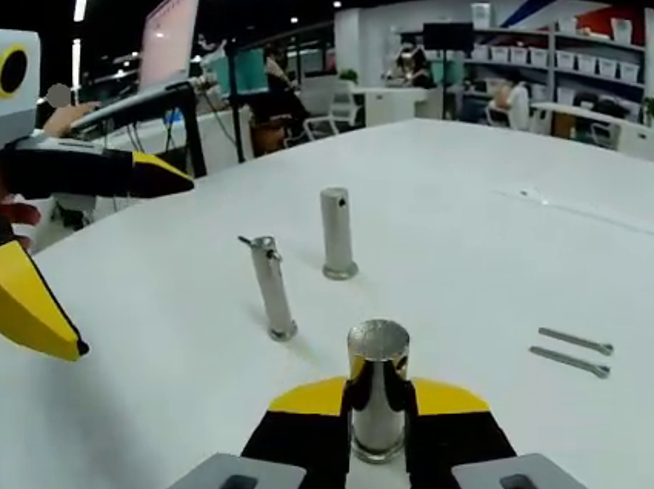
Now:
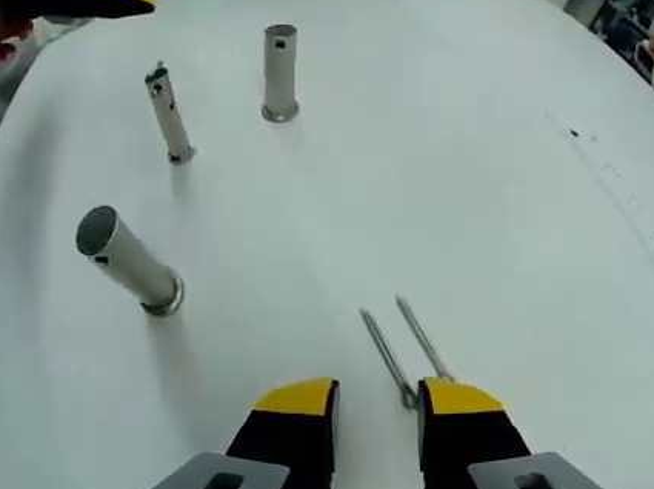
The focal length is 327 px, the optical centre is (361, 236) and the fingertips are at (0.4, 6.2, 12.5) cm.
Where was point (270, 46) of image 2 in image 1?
[330, 207]
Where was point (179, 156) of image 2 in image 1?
[284, 331]
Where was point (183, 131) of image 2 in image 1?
[285, 302]
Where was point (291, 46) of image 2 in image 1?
[347, 204]
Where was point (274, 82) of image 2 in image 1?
[338, 240]
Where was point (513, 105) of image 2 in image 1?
[475, 197]
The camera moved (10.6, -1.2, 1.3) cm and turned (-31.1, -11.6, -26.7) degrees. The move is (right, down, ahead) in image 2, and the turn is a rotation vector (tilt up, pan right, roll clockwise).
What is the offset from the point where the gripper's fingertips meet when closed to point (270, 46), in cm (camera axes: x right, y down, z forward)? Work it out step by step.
Match in image 1: (330, 207)
Lens distortion: too large to triangulate
Estimated depth ≈ 15.8 cm
Right of the camera ≈ -5.2 cm
Down from the camera ≈ -10.8 cm
From the fingertips = (right, down, depth) − fingertips = (-5.2, -10.8, 15.8) − (0.4, 6.2, 12.5) = (-5.6, -17.0, 3.3) cm
If I closed now, would that point be between the fingertips? no
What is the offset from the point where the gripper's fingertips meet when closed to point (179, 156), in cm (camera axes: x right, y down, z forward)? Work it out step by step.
Match in image 1: (284, 331)
Lens distortion: too large to triangulate
Estimated depth ≈ 17.2 cm
Right of the camera ≈ -11.1 cm
Down from the camera ≈ -4.9 cm
From the fingertips = (right, down, depth) − fingertips = (-11.1, -4.9, 17.2) − (0.4, 6.2, 12.5) = (-11.5, -11.1, 4.7) cm
If I closed now, would that point be between the fingertips? no
